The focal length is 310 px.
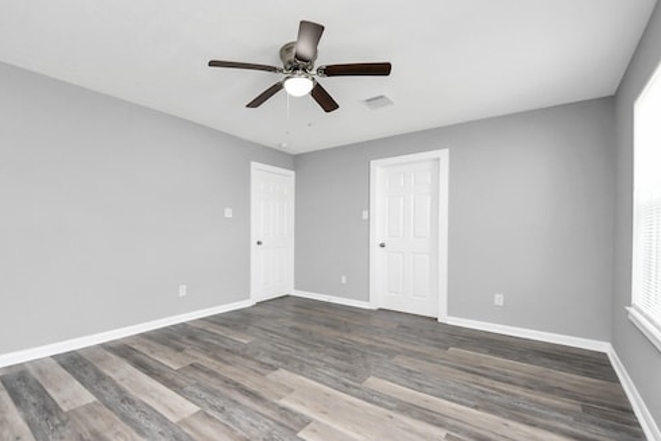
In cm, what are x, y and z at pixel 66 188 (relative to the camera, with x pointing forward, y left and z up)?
(262, 247, 30)

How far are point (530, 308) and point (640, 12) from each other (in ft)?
8.64

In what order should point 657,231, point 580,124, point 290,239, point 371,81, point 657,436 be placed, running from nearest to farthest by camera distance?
1. point 657,436
2. point 657,231
3. point 371,81
4. point 580,124
5. point 290,239

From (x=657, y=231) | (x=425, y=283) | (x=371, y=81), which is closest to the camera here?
(x=657, y=231)

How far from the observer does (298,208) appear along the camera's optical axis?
528 cm

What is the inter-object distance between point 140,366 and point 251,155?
3122 millimetres

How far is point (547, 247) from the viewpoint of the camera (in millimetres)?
3529

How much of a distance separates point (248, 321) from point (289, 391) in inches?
68.0

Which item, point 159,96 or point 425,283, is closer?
point 159,96

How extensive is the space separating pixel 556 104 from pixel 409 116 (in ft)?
4.68

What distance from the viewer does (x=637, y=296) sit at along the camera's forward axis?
2.44m

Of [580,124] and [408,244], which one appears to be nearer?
[580,124]

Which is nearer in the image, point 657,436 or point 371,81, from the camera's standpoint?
point 657,436

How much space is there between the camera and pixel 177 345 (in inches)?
111

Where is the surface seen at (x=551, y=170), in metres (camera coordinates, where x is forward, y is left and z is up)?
(3.54, -2.25, 0.50)

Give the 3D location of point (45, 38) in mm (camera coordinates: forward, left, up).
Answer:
(2021, 2033, 1289)

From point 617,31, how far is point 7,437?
4447mm

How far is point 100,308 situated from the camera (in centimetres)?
281

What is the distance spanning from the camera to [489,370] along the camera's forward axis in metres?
2.67

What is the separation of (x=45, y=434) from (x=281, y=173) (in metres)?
4.14

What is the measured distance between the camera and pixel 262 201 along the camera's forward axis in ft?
15.6

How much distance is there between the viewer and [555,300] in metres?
3.46

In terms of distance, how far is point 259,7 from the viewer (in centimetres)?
187
